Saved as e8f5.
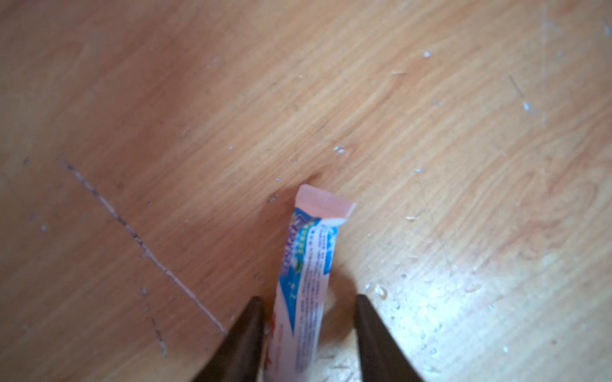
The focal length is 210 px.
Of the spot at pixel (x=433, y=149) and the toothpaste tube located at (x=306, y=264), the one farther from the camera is the spot at pixel (x=433, y=149).
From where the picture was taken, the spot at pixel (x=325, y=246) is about 77 mm away.
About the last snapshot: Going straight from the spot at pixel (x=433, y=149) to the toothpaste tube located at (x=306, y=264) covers 75 mm.
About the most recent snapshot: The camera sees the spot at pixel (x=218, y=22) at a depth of 98 mm.
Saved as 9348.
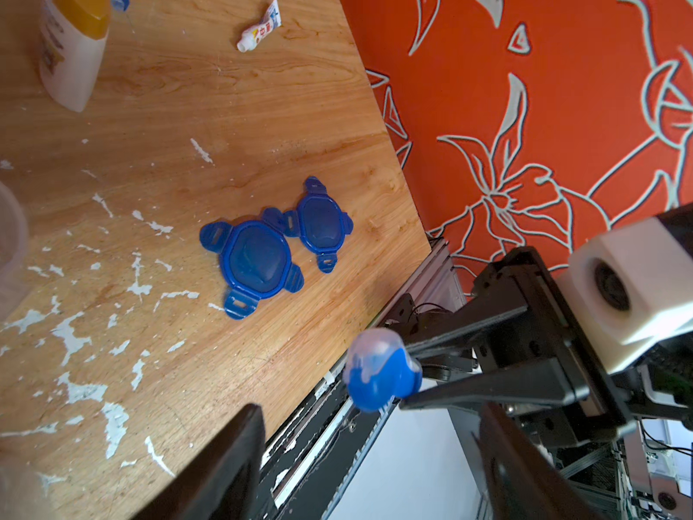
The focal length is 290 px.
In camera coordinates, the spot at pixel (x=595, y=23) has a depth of 396 mm.
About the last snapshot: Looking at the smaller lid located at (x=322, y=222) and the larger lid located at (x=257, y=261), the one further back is the smaller lid.
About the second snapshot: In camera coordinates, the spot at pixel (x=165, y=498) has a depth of 66 mm.
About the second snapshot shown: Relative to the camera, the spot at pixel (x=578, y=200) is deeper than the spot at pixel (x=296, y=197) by 92 mm.
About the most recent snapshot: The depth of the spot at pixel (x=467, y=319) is 168 mm.
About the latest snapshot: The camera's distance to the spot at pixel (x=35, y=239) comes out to 237 mm.
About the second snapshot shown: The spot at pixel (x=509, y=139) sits 526 mm from the camera.
